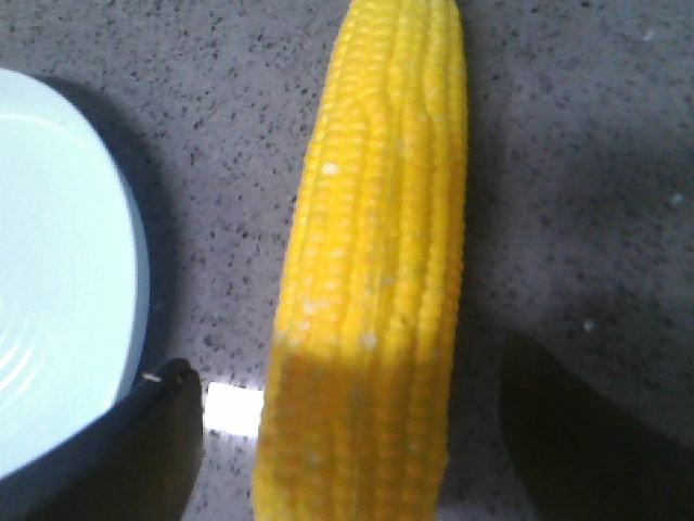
What vertical correction in the tool frame aligns the tool tip with the corn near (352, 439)? I need it in centimetres.
down by 1.3
Is the gripper pointing at the plate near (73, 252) tightly enough, meaning within 5 centimeters? Reply YES or NO.
NO
Please estimate how far the plate lies ahead of the gripper tips along its pointing axis. I need it in centimetres.
9.3
